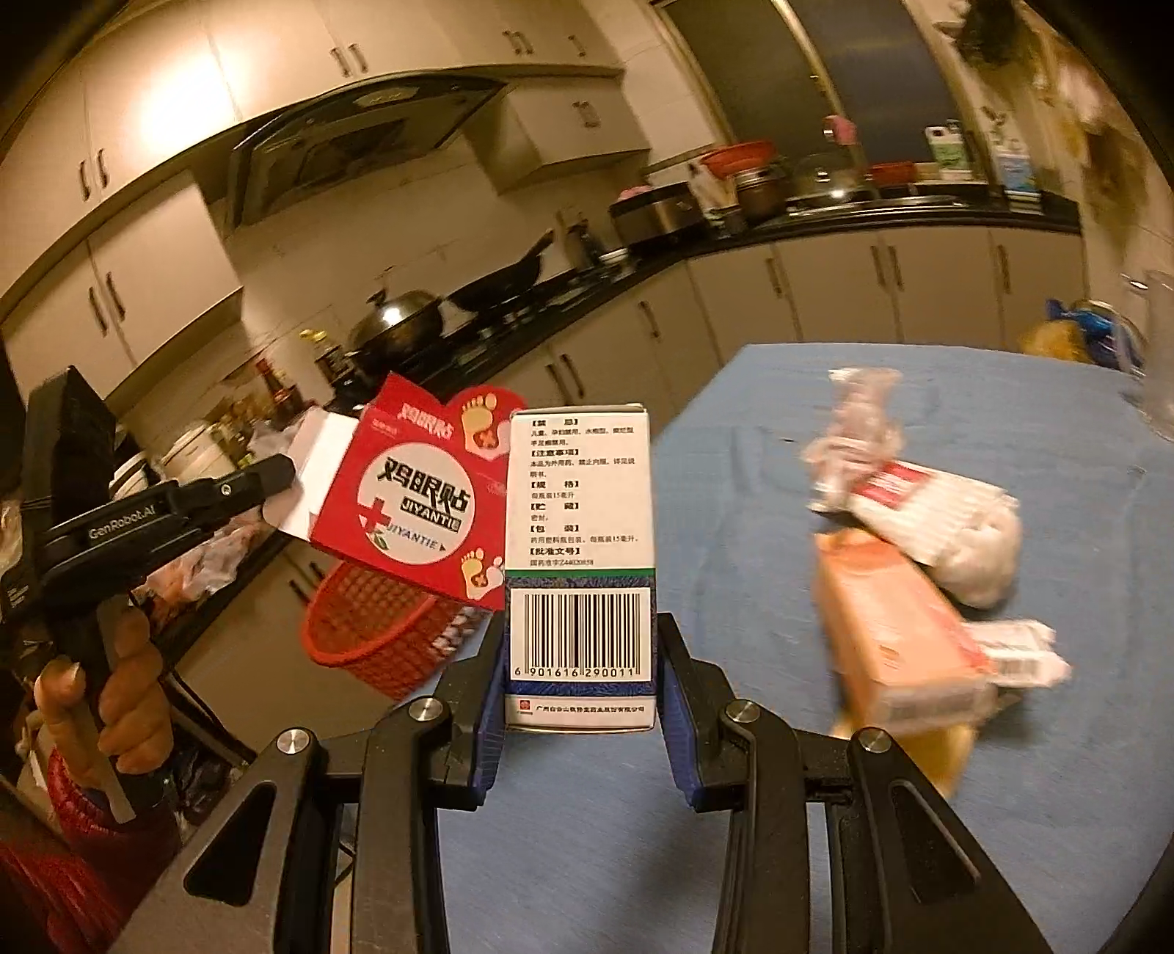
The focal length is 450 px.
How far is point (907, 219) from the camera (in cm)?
82.7
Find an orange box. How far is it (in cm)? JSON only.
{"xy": [896, 646], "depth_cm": 11.4}
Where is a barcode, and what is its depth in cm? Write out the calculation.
Pixel: (581, 632)
Edge pixels: (510, 636), (650, 634)
Size in the image = sqrt((650 - 510)^2 + (636 - 634)^2) = 140 px
Physical size ≈ 3.0 cm
Distance = focal length * physical size / size in the image = 450 * 3.0 / 140 = 9.6 cm
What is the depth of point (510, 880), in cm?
17.2
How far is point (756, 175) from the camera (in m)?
1.27
